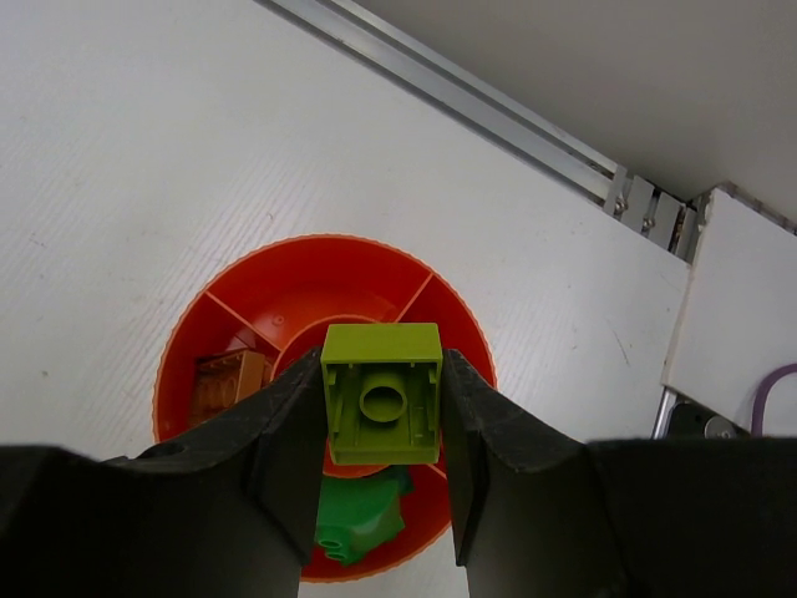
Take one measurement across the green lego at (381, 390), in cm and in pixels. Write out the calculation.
Physical span: about 3.9 cm
Edge pixels: (381, 324), (381, 462)
Span in the image = 462 - 324 = 138 px
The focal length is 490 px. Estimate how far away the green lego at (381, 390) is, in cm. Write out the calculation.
Distance = focal length * physical span / span in the image = 490 * 3.9 / 138 = 13.8 cm
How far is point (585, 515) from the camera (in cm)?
3.7
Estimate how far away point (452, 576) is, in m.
0.299
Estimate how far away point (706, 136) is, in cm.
39.3
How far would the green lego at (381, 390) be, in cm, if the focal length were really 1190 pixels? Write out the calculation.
Distance = focal length * physical span / span in the image = 1190 * 3.9 / 138 = 33.6 cm
